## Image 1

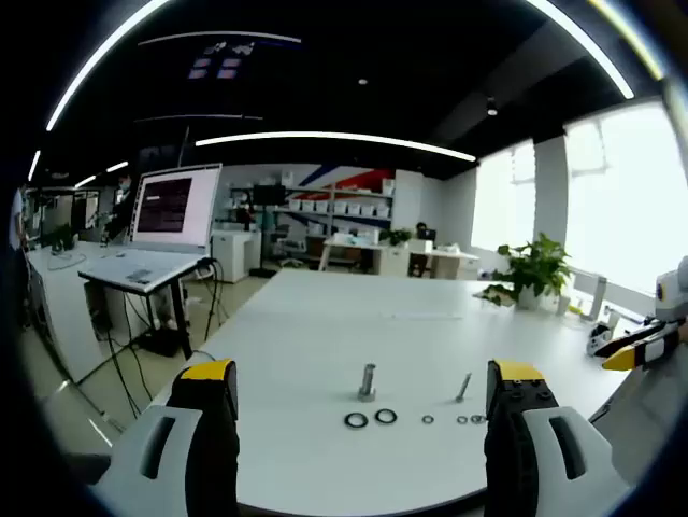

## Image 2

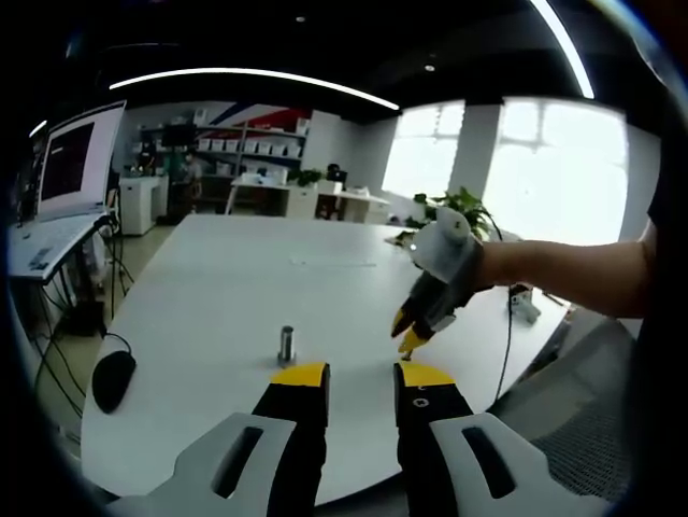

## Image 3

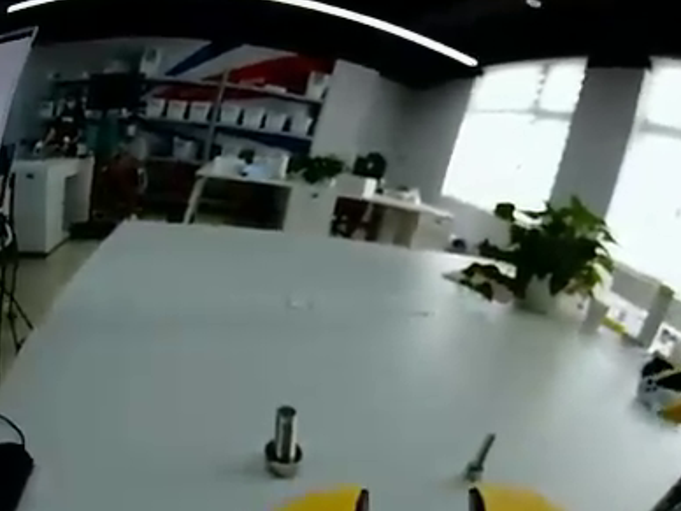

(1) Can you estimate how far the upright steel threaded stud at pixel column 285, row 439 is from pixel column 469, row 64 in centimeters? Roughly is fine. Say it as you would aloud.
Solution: Four hundred eighty-one centimetres
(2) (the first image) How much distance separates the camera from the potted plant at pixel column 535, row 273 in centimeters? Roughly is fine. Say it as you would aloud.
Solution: Seventy-six centimetres
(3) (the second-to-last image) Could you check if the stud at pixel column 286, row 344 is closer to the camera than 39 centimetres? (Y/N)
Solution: Y
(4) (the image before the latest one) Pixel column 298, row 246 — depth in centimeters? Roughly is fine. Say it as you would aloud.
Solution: Eighty centimetres
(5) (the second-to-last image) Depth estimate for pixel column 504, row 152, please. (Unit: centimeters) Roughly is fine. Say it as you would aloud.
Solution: Two hundred seven centimetres
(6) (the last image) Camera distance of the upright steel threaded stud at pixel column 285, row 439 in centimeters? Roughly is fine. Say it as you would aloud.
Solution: Twenty-nine centimetres
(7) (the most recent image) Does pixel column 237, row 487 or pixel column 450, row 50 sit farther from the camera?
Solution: Pixel column 450, row 50
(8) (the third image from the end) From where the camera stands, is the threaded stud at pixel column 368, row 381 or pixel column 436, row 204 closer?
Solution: The threaded stud at pixel column 368, row 381
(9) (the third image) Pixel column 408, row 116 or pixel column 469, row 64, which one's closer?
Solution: Pixel column 469, row 64
